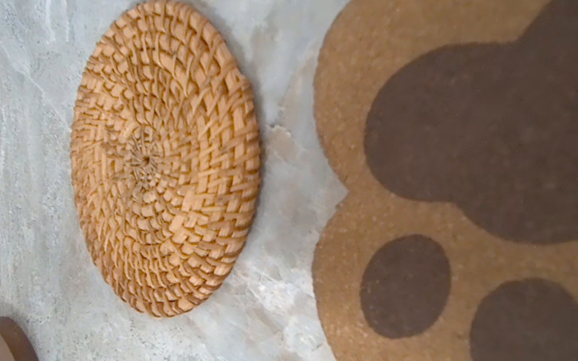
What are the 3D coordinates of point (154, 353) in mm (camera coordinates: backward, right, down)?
(-161, -55, 67)

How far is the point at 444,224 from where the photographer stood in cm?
9.3

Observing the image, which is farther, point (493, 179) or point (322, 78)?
point (322, 78)

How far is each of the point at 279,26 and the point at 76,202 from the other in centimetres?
12.1

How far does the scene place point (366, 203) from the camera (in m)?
0.103

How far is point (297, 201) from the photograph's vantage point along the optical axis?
12.3 cm

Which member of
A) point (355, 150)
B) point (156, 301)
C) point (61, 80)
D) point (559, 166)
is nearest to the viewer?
point (559, 166)

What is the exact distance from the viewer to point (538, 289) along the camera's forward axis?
0.082 metres

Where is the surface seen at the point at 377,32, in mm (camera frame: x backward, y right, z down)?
(-103, 20, -31)

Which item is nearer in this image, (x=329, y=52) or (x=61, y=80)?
(x=329, y=52)

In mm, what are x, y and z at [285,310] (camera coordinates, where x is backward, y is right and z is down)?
(-125, -1, 38)

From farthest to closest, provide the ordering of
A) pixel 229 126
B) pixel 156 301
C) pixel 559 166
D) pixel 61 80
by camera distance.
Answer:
pixel 61 80
pixel 156 301
pixel 229 126
pixel 559 166

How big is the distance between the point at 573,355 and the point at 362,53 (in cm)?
7.4

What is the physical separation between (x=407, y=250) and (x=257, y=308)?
56 millimetres

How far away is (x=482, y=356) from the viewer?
0.286ft

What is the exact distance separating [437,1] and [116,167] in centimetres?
12.8

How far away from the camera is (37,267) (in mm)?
221

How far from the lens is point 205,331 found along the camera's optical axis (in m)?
0.145

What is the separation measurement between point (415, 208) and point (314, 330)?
0.046m

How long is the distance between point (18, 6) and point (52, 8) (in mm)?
37

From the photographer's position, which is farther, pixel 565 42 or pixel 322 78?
pixel 322 78

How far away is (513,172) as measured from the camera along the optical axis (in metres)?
0.086

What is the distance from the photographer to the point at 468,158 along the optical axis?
91 mm
